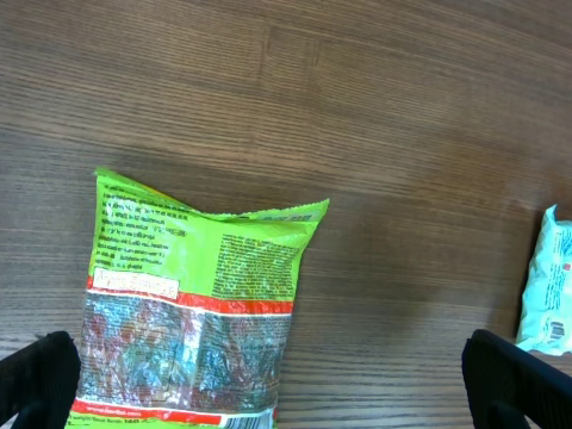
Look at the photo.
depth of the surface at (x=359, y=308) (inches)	12
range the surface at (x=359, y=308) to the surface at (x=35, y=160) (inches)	9
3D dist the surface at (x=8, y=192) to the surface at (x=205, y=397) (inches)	7
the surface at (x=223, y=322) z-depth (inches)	9
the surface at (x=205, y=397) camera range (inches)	9
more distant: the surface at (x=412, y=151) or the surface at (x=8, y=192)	surface at (x=412, y=151)
